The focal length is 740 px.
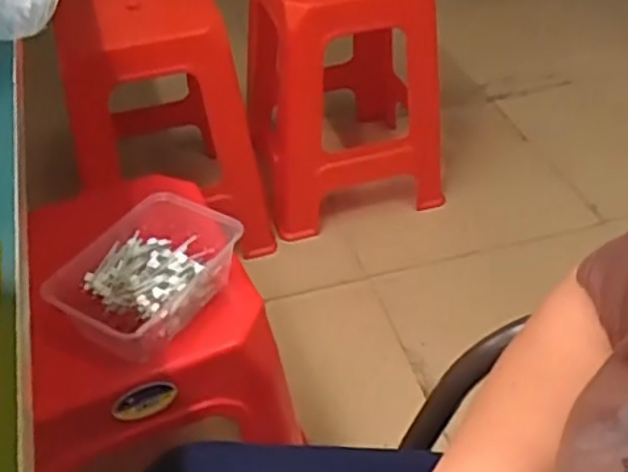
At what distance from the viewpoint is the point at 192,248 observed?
724 mm

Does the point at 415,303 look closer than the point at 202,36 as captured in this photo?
No

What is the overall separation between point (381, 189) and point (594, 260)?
1.05 m

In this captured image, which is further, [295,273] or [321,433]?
[295,273]

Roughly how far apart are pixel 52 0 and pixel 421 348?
2.868 feet

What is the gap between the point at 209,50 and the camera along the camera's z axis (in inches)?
46.32

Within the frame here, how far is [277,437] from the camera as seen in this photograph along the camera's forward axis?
0.77 metres

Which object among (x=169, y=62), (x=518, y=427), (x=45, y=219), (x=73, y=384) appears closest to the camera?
(x=518, y=427)

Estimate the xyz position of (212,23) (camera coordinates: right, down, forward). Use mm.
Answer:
(-159, -333, 1157)

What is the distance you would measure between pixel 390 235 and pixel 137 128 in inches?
23.18

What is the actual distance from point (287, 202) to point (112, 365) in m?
0.82

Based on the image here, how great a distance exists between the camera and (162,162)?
1.67 metres

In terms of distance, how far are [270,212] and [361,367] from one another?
0.37m

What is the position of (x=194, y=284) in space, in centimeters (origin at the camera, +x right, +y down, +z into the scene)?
(-11.1, 4.5, 68.3)

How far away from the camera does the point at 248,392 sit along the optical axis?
712 millimetres

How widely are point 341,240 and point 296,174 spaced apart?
6.08 inches

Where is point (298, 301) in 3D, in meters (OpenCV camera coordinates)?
(-0.028, 0.116, 1.321)

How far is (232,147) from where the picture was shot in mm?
1356

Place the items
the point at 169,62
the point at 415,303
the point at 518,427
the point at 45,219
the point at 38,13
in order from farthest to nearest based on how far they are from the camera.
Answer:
1. the point at 415,303
2. the point at 169,62
3. the point at 45,219
4. the point at 38,13
5. the point at 518,427

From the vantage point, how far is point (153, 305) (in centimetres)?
65.4

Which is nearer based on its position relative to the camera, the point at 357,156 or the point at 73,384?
the point at 73,384

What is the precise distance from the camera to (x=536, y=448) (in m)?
0.34

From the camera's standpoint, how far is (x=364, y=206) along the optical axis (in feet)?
4.91
